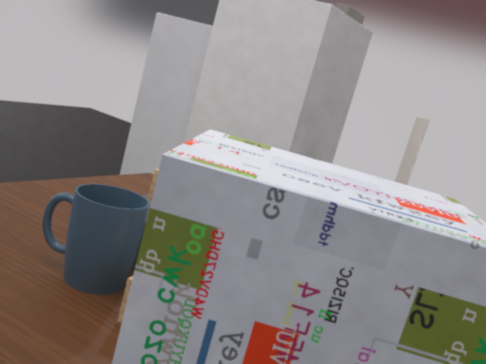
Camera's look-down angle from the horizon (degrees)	12
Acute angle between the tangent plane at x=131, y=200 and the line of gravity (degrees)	0
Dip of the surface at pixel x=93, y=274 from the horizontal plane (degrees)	83
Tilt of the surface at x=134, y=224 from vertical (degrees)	1
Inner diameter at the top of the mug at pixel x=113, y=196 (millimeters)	81
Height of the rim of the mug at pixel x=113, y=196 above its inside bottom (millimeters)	105
